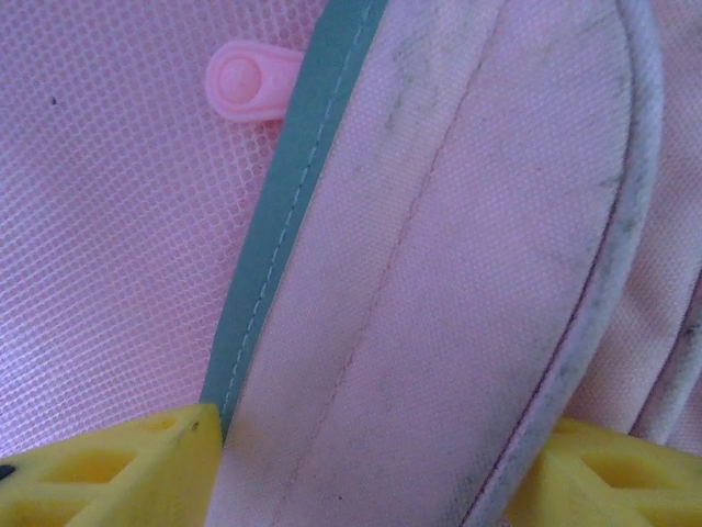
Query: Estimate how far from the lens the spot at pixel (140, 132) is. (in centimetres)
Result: 9.3
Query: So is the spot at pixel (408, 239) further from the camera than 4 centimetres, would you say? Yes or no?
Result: yes
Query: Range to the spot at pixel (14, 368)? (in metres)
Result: 0.106
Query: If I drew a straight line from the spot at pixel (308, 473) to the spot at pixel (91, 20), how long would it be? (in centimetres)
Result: 10.4
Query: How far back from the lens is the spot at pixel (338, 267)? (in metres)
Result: 0.080
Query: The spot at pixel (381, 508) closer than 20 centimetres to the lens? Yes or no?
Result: yes
